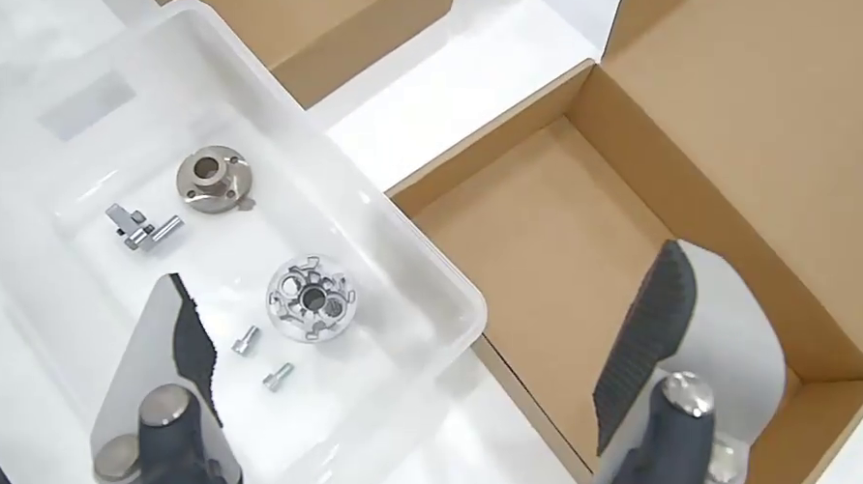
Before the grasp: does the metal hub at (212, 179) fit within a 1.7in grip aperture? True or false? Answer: false
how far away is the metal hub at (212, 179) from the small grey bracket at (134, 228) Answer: around 2.5in
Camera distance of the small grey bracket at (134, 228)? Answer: around 13.1in
